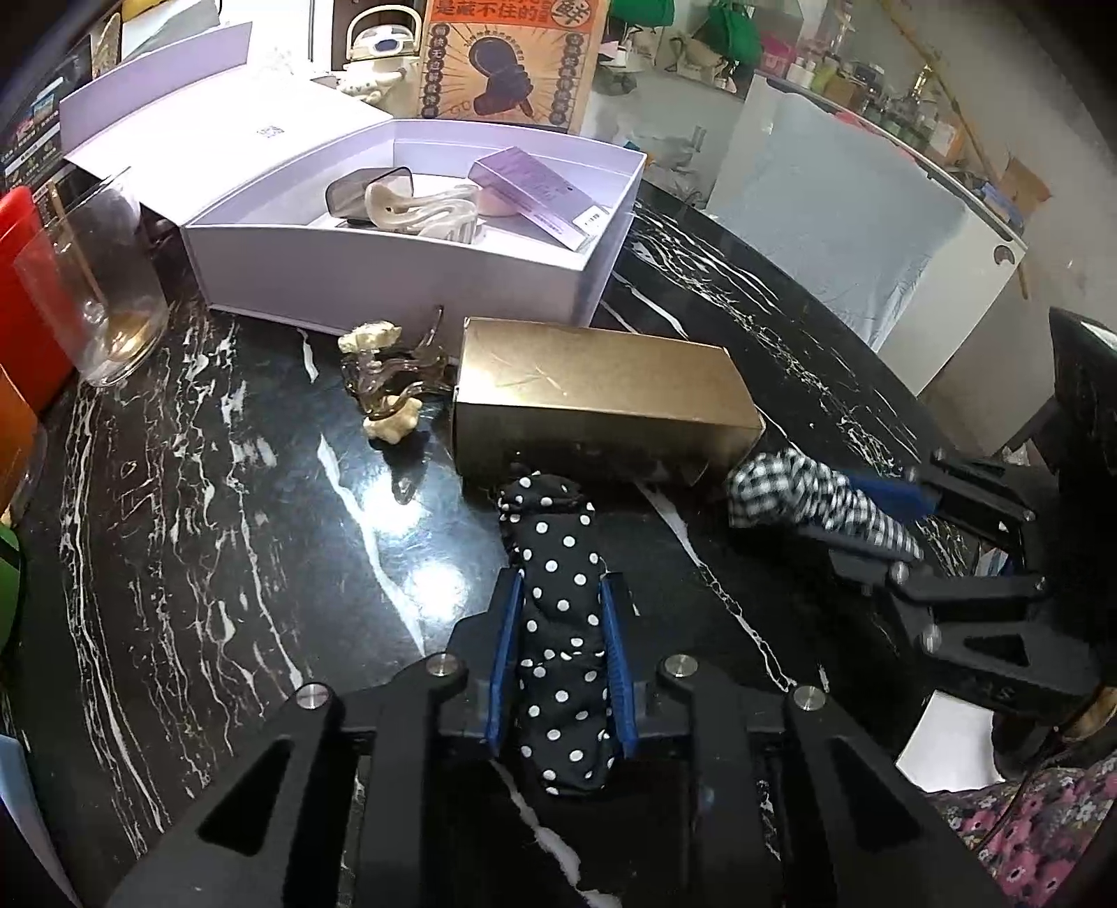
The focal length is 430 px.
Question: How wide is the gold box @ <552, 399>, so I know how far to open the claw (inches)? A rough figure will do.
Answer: About 2 in, judging by the image.

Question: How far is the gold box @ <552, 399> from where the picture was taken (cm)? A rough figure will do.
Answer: It's roughly 12 cm from the lens.

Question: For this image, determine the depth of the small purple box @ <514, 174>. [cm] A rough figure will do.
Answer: Somewhere near 22 cm.

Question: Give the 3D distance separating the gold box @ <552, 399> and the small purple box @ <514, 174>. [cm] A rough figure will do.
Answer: About 19 cm apart.

